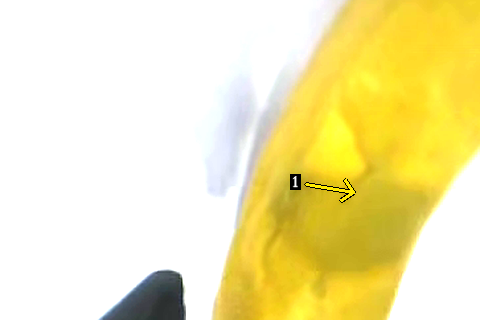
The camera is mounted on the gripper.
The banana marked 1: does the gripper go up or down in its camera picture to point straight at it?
The gripper should go up.
